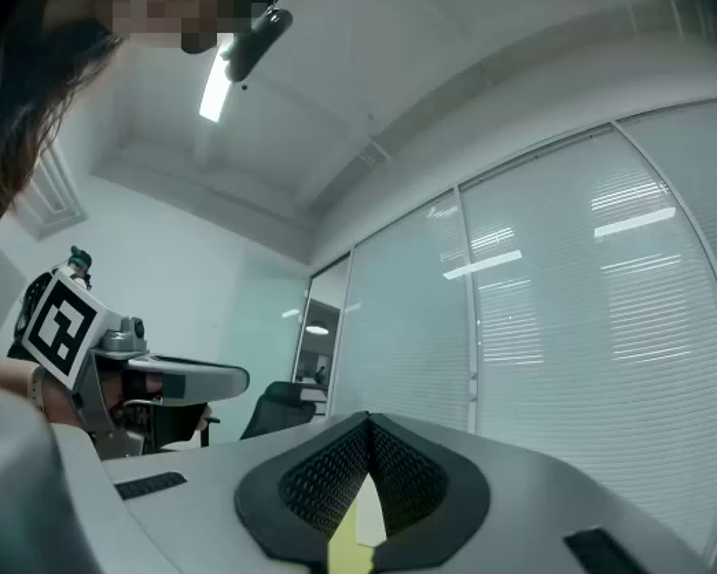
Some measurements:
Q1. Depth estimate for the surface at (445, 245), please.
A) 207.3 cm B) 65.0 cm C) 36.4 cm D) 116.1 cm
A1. D

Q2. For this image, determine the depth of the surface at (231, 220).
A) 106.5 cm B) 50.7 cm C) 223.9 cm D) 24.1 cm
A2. C

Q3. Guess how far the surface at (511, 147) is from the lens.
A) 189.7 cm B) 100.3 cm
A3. B

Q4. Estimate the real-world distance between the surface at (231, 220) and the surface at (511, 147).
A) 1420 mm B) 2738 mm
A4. B

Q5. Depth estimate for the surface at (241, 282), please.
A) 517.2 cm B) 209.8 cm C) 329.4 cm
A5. B

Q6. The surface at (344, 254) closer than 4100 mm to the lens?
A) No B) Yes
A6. B

